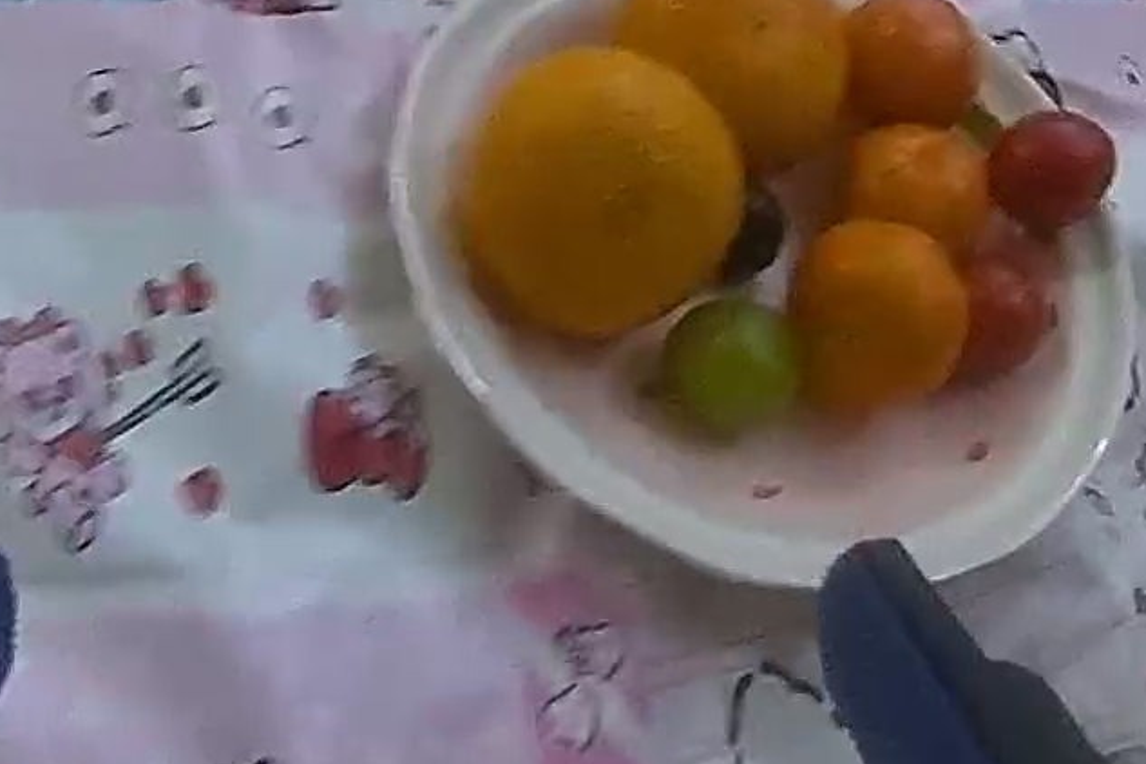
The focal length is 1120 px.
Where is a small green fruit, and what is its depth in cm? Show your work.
Location: (728, 366)
Endpoints: (650, 396), (796, 344)
Apparent size = sqrt((796 - 650)^2 + (396 - 344)^2) = 155 px
True size ≈ 3.6 cm
Distance from the camera = focal length * true size / apparent size = 1120 * 3.6 / 155 = 26.0 cm
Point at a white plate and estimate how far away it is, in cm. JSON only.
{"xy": [788, 516], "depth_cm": 23.4}
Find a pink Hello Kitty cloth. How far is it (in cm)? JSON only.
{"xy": [136, 209], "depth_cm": 24.9}
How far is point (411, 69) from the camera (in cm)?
28.9
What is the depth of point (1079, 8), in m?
0.327
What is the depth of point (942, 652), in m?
0.078
